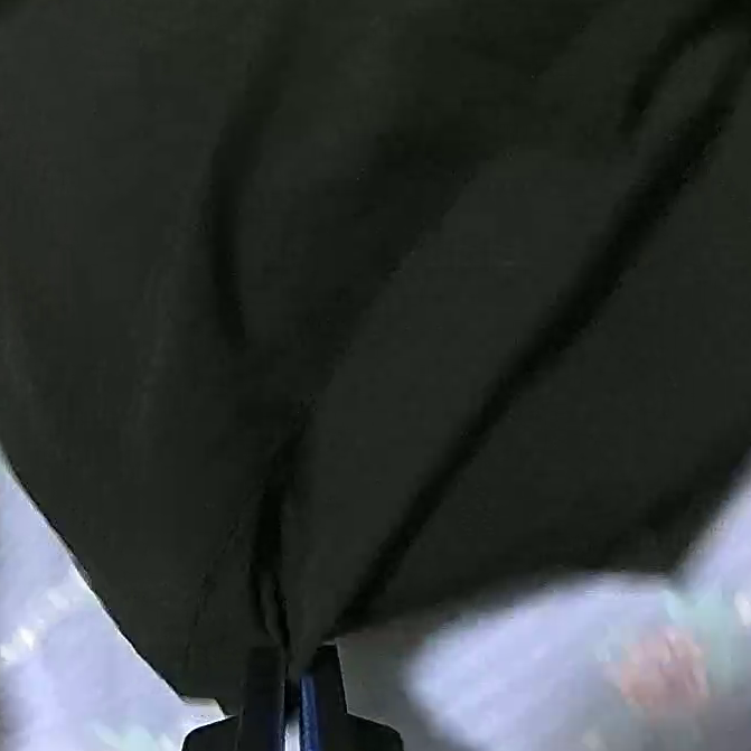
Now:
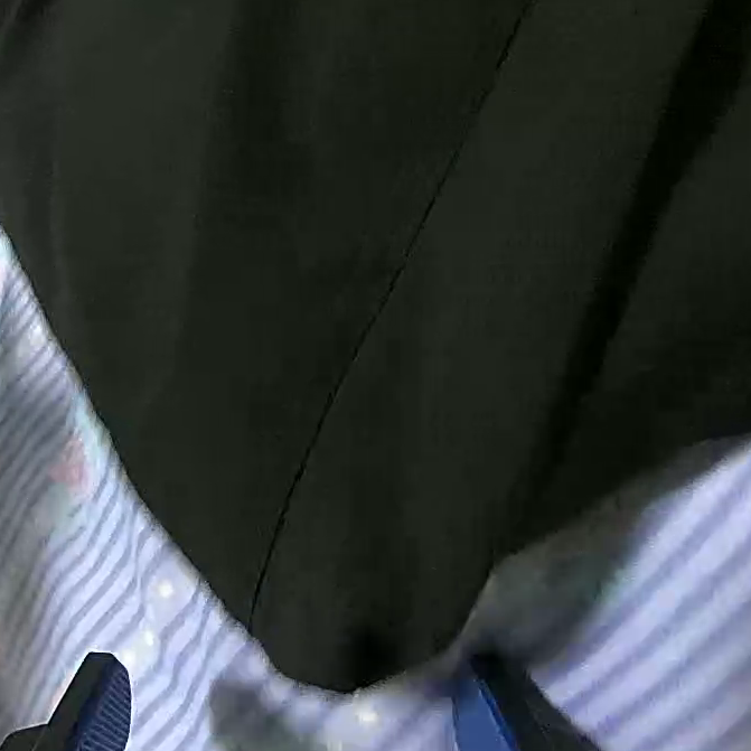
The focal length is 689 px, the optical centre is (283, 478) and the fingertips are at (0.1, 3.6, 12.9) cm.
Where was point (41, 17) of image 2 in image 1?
[6, 23]
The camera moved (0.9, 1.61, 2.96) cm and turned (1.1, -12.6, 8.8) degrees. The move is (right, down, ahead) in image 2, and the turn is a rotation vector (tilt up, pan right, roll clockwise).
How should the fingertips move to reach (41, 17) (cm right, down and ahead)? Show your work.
Same point in image 1: (6, 23)
Lens distortion: too large to triangulate
Depth ≈ 17.7 cm
Right of the camera ≈ -7.9 cm
Down from the camera ≈ -15.0 cm
From the fingertips = (right, down, depth) − fingertips = (-7.9, -15.0, 17.7) − (0.1, 3.6, 12.9) = (-8.0, -18.6, 4.8) cm
If I closed now, would that point be between the fingertips? no
